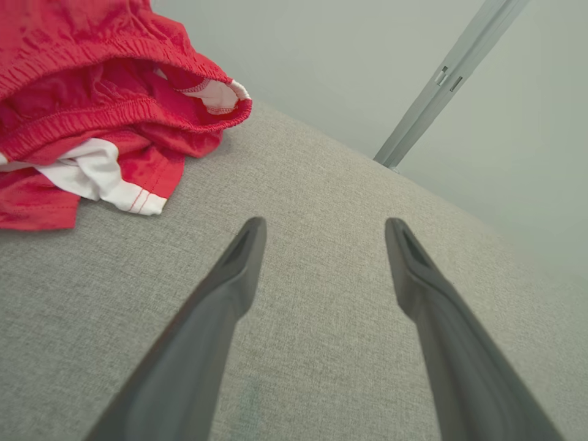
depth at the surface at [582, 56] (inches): 20.1
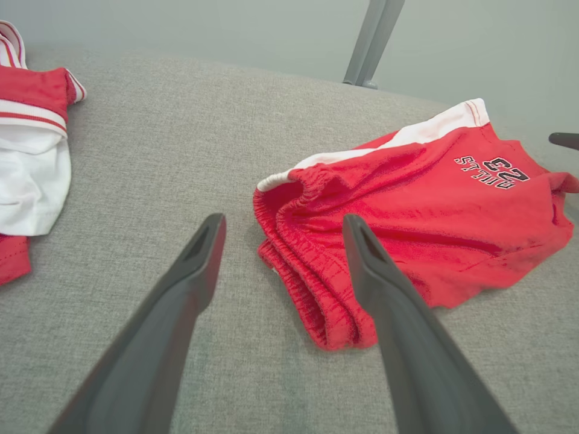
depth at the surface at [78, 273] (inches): 6.1
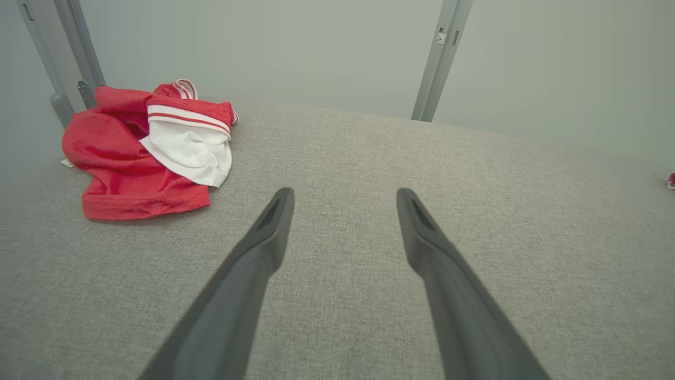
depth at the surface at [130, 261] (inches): 7.2
